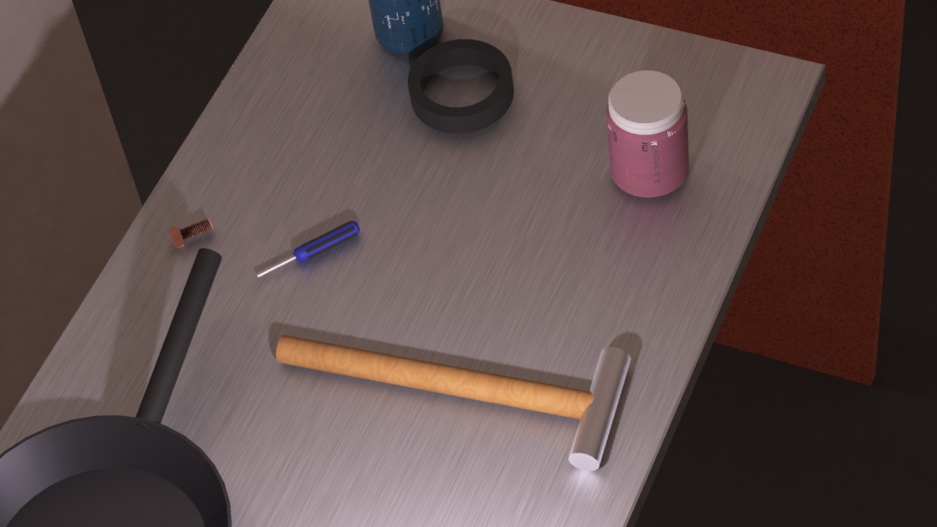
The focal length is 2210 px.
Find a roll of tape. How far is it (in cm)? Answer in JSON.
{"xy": [466, 114], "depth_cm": 208.0}
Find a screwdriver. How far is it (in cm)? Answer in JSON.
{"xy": [320, 244], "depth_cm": 201.6}
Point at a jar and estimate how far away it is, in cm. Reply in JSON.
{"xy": [647, 134], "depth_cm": 195.6}
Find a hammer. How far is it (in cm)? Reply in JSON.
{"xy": [482, 386], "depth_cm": 189.0}
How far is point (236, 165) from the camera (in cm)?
210.3
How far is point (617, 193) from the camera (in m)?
2.035
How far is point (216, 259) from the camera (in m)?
1.946
